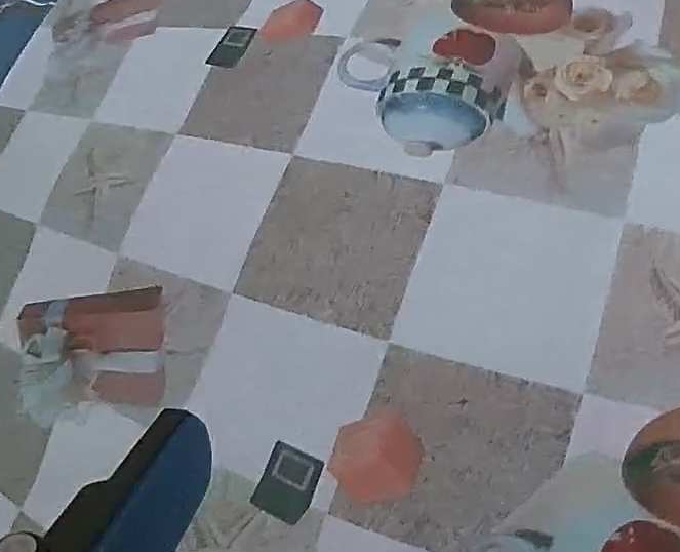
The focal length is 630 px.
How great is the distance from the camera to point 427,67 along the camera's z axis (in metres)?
0.241

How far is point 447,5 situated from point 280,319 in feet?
0.490

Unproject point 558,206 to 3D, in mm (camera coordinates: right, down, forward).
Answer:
(73, -23, 203)

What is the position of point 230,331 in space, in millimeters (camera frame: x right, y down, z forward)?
(-41, 21, 231)

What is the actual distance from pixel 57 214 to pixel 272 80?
12.6 centimetres

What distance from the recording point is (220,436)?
0.217m

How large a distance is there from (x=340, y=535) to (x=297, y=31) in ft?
0.698

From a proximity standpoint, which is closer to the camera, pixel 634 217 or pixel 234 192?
pixel 634 217

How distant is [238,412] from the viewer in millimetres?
218

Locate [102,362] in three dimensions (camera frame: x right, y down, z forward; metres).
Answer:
(-0.100, 0.036, 0.248)

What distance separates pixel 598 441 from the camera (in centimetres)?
17.2

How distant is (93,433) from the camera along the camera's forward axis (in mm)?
238

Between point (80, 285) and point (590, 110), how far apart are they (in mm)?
225

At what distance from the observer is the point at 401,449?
0.634ft

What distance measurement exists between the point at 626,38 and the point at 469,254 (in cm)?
10.9

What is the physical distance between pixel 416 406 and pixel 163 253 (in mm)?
125

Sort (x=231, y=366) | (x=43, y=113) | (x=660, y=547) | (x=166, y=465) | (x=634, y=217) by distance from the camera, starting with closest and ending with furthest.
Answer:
1. (x=166, y=465)
2. (x=660, y=547)
3. (x=634, y=217)
4. (x=231, y=366)
5. (x=43, y=113)

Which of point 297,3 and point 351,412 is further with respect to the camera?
point 297,3

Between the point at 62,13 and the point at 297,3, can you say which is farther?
the point at 62,13

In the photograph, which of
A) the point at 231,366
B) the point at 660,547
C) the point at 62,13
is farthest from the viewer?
the point at 62,13

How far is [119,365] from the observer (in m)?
0.244

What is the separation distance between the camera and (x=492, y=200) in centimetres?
21.2

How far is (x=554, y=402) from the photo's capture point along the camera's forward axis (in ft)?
0.596
